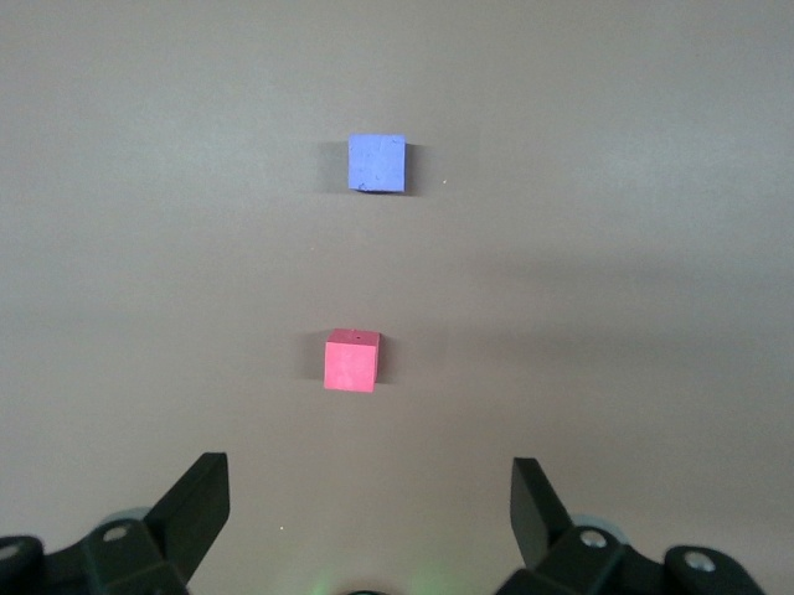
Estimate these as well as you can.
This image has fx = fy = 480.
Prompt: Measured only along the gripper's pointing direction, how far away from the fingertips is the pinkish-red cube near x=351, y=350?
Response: Approx. 0.407 metres

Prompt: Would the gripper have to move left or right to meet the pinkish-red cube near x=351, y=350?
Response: Left

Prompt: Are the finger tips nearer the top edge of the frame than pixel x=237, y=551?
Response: Yes

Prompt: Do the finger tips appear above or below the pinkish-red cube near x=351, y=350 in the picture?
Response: Below

